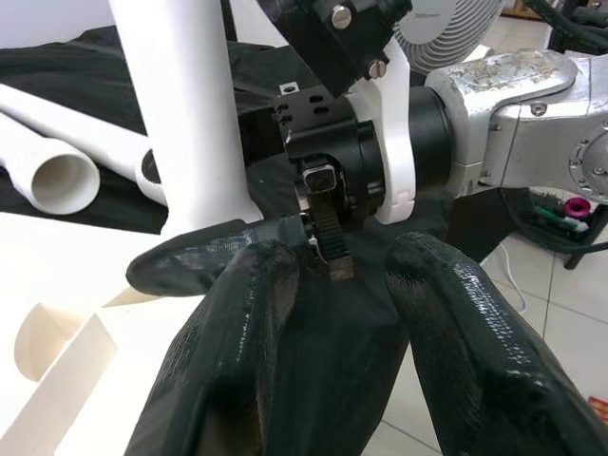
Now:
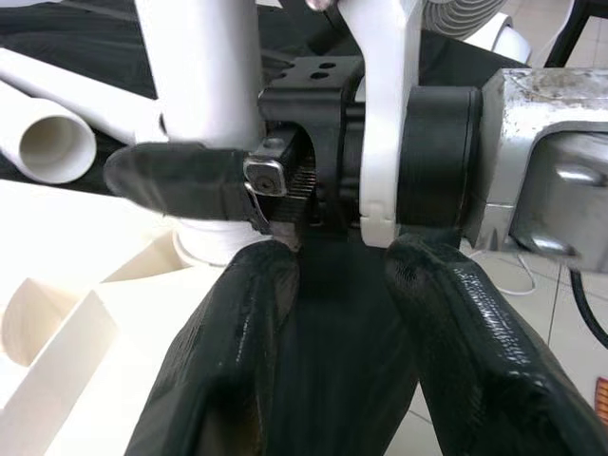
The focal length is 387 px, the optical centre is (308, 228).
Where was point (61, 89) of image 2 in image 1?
[68, 128]
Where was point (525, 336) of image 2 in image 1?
on the gripper
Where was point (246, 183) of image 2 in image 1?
moved
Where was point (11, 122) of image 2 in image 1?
[24, 159]
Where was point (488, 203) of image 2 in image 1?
moved
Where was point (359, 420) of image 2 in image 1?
[333, 429]
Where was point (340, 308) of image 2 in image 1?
[319, 328]
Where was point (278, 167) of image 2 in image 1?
moved
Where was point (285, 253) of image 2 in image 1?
on the gripper
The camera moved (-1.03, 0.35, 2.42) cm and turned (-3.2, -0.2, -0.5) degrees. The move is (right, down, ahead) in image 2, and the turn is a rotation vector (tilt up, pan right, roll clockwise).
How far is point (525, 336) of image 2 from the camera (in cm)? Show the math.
Same point in image 1: it moves with the camera, so can't triangulate
Estimated depth ≈ 5.9 cm
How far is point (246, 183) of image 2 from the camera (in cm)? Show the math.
Same point in image 1: it moved, so can't triangulate
Estimated depth ≈ 11.7 cm
